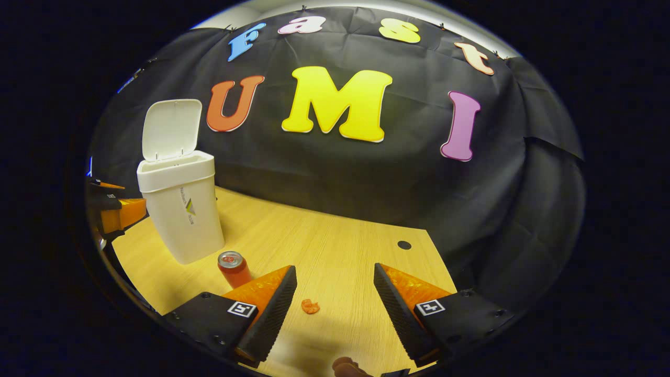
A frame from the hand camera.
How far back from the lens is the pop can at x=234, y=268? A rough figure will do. The depth is 23 centimeters.
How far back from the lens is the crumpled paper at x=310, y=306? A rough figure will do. The depth is 27 centimeters.
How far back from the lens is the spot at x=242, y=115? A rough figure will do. The depth is 54 centimeters.
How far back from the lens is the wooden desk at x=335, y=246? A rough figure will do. The depth is 49 centimeters.
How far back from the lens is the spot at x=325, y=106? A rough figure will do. The depth is 49 centimeters.
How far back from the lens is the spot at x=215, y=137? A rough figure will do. The depth is 59 centimeters.
